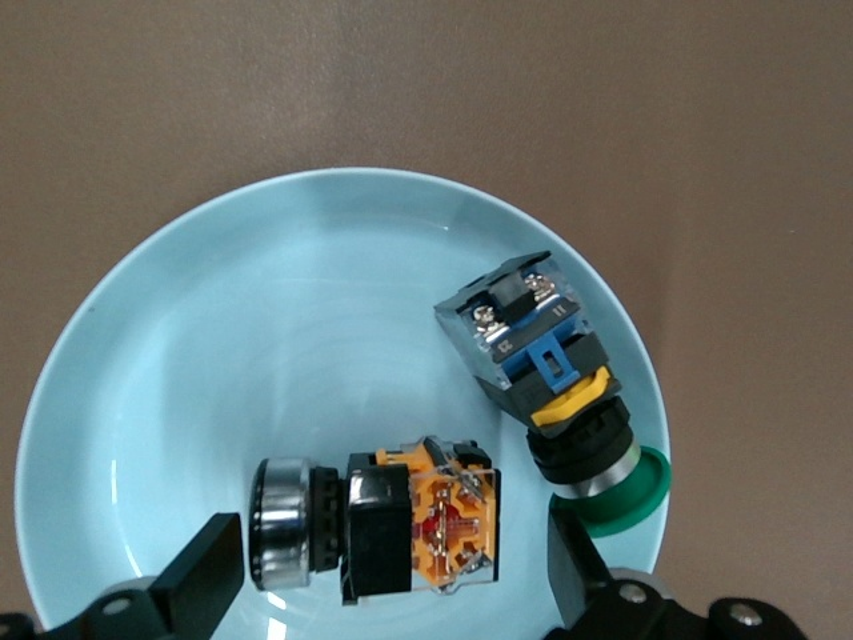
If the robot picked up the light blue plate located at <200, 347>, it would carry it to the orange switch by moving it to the right in the frame.
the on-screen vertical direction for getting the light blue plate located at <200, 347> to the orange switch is down
